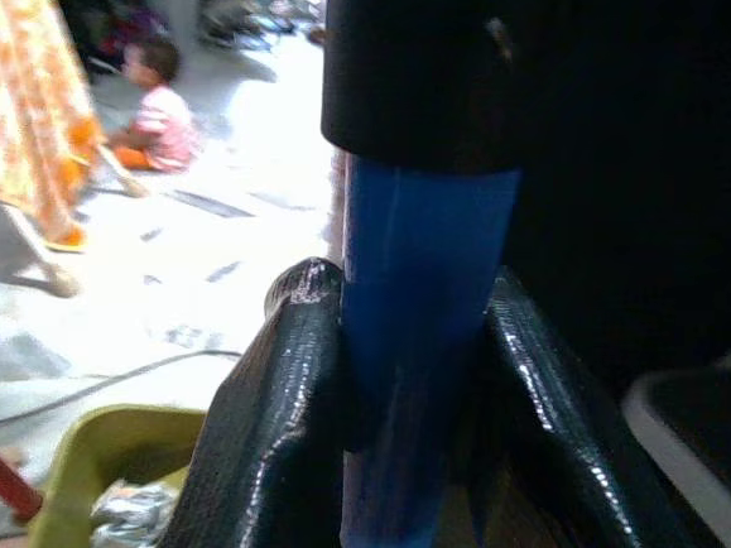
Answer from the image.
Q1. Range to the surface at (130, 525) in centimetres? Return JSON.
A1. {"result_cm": 60.2}

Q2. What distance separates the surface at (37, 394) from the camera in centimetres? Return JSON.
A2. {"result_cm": 99.0}

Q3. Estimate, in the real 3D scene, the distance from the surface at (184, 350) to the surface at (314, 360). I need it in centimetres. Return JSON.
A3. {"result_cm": 115.1}

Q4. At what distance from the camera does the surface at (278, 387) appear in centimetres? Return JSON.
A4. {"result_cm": 6.1}

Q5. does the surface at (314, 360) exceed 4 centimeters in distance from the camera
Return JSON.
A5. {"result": true}

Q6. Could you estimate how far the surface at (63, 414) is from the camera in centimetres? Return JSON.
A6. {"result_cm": 96.2}

